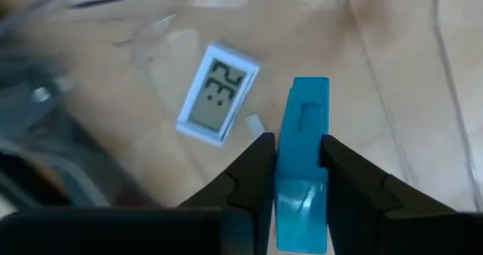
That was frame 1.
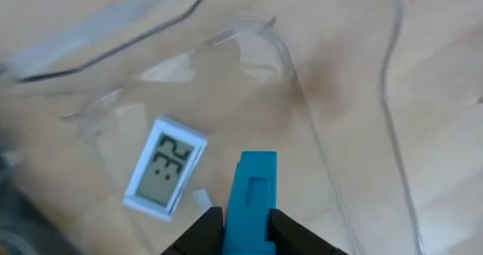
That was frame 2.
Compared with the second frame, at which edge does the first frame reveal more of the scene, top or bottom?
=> Bottom
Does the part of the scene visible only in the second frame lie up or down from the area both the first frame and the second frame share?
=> Up
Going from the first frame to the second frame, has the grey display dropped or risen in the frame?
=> Dropped
